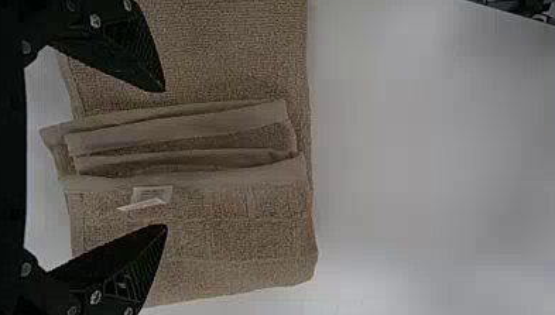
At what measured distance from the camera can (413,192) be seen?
1.007 ft

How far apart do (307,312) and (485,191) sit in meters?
0.231

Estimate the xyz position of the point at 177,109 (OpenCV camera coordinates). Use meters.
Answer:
(-0.076, -0.037, 0.234)

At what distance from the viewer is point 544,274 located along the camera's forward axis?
0.381 metres

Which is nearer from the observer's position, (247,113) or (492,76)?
(247,113)

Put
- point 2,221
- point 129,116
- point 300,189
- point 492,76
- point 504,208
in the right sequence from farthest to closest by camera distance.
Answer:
point 504,208, point 492,76, point 300,189, point 129,116, point 2,221

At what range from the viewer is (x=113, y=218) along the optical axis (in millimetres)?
244

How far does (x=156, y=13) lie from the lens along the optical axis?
0.221 metres

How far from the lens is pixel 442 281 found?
0.345 meters

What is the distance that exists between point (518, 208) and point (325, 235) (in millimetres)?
237

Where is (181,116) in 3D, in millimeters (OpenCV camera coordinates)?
(-74, -31, 236)

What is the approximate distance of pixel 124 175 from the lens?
233mm

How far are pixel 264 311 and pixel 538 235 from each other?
339 mm

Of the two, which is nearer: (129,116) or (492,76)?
(129,116)

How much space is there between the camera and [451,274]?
1.134 feet

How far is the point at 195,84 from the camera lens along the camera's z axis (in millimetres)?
236

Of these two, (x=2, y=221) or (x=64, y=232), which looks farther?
(x=64, y=232)

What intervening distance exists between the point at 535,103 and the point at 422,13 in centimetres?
16.8

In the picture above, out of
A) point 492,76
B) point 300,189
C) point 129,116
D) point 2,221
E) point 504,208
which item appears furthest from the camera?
point 504,208

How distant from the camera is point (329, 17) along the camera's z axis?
249mm

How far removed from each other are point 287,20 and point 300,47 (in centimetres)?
2.2

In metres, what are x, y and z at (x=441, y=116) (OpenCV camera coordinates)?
(0.159, -0.040, 0.293)

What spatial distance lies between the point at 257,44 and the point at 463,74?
0.657ft
